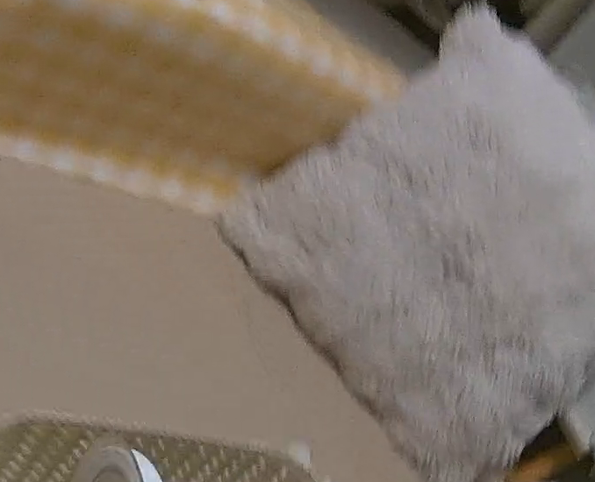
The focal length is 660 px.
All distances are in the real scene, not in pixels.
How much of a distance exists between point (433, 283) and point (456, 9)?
173.5 cm

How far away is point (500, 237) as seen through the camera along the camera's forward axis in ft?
1.835

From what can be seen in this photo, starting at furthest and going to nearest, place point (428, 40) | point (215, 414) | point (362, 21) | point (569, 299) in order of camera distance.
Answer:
point (428, 40) → point (362, 21) → point (569, 299) → point (215, 414)

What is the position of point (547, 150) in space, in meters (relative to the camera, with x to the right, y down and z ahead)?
(0.232, -0.089, 0.570)

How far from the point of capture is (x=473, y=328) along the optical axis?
55.4 centimetres

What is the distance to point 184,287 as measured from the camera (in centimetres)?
54.5

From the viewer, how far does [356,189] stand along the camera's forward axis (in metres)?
0.606

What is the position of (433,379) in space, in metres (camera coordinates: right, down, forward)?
(0.123, 0.117, 0.559)

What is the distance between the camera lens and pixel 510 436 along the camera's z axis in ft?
1.877

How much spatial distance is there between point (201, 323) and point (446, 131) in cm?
28.5

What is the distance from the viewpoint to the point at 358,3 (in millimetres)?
1873

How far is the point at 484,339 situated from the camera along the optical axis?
55.3 centimetres

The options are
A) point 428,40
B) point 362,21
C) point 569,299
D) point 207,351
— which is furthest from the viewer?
point 428,40

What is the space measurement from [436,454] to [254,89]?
1.192ft

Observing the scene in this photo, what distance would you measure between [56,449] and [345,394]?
1.244ft

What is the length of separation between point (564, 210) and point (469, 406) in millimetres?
194

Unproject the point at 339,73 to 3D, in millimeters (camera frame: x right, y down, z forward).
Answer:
(43, -158, 603)

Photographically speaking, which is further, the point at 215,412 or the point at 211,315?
the point at 211,315

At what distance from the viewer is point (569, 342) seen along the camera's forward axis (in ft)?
1.806

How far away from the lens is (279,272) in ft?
2.028

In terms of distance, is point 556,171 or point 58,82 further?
point 556,171

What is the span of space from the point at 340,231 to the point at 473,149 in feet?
0.480

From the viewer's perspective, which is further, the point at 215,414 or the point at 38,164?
the point at 38,164
